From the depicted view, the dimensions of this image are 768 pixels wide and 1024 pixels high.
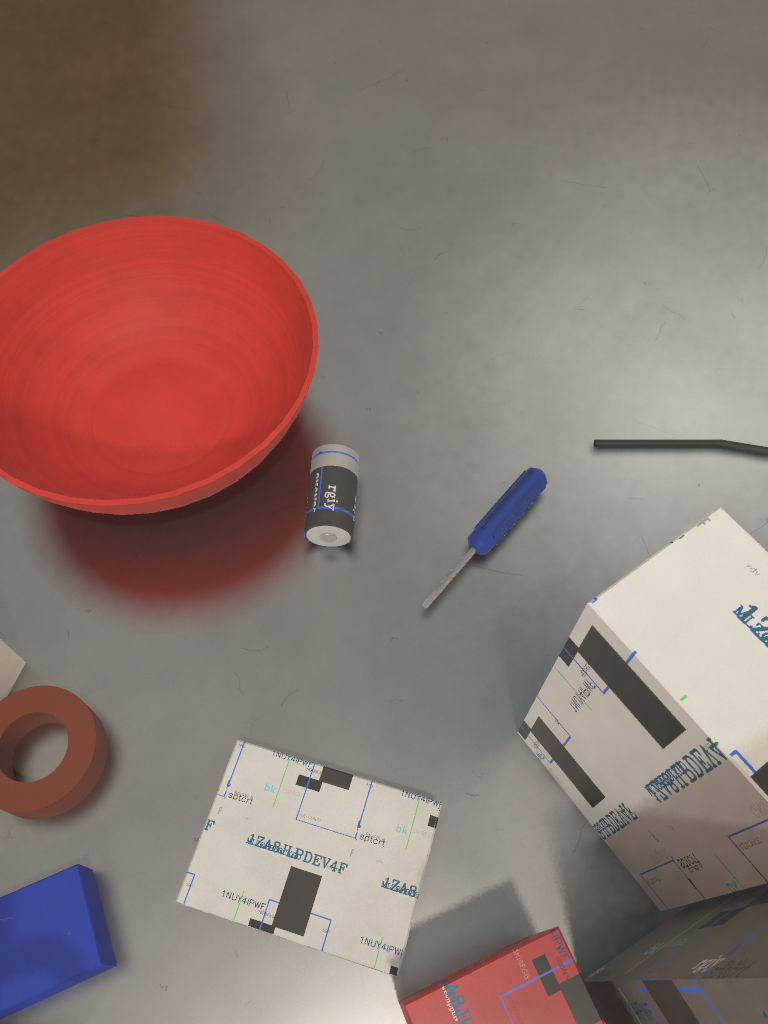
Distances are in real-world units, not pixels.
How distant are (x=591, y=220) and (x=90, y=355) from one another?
0.34 metres

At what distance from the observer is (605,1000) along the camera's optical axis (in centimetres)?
33.4

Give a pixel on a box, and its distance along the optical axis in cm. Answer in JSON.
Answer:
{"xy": [313, 856], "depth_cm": 35.9}

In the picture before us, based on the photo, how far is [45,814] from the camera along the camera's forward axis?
0.39 m

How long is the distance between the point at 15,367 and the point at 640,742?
1.254 feet

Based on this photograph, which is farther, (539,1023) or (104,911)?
(104,911)

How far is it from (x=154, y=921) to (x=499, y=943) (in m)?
0.15

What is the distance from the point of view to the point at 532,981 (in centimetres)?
29.0

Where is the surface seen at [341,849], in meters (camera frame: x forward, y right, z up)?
(0.361, -0.018, -0.143)

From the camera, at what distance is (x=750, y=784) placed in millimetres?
246

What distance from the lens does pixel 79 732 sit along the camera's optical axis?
392mm

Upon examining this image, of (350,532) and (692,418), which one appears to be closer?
(350,532)

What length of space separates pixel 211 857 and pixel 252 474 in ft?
0.68

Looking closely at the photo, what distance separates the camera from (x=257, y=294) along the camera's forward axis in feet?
1.62

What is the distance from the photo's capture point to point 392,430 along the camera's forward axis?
497 millimetres

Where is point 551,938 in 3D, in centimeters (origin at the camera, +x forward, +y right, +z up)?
(29.6, 5.8, -14.8)

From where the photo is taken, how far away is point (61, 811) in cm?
39.0

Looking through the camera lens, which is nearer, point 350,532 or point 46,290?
point 350,532
